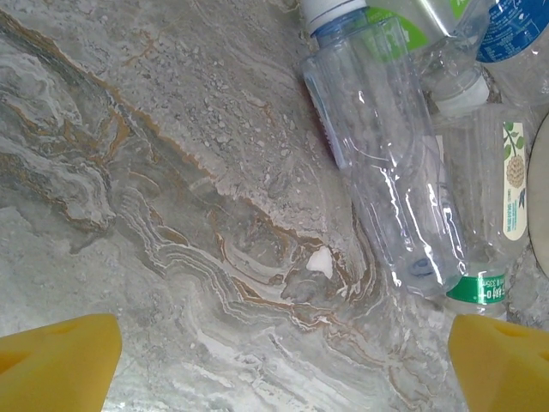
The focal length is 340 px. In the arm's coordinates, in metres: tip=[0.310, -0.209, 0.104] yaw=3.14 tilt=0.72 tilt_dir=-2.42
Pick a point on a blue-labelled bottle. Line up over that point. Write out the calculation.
Blue-labelled bottle: pixel (361, 77)
Going straight down, the gripper lands at: (186, 278)
Offset right in the image ≈ 0.076 m
Offset up in the image ≈ 0.100 m
Image right, in the arm's axes = (cos(yaw), sin(yaw)) = (cos(3.14), sin(3.14)) = (-1.000, 0.002)
Image up, in the arm's axes = (-sin(yaw), cos(yaw)) = (-0.002, -1.000)
Move = offset right × image right + offset up × image up = 0.076 × (-1.000, 0.002) + 0.100 × (-0.002, -1.000) = (-0.076, -0.100) m
Target = tip + move = (0.310, -0.209) + (-0.076, -0.100) = (0.234, -0.309) m
Distance to move = √((-0.076)² + (-0.100)²) = 0.126 m
Lined up to begin with (within 0.02 m)? 0.126 ≥ 0.02, so no
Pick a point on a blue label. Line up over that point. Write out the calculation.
Blue label: pixel (517, 21)
Going straight down, the gripper lands at: (186, 278)
Offset right in the image ≈ 0.209 m
Offset up in the image ≈ 0.161 m
Image right, in the arm's axes = (cos(yaw), sin(yaw)) = (cos(3.14), sin(3.14)) = (-1.000, 0.002)
Image up, in the arm's axes = (-sin(yaw), cos(yaw)) = (-0.002, -1.000)
Move = offset right × image right + offset up × image up = 0.209 × (-1.000, 0.002) + 0.161 × (-0.002, -1.000) = (-0.209, -0.161) m
Target = tip + move = (0.310, -0.209) + (-0.209, -0.161) = (0.101, -0.370) m
Distance to move = √((-0.209)² + (-0.161)²) = 0.264 m
Lined up to begin with (within 0.02 m)? 0.264 ≥ 0.02, so no
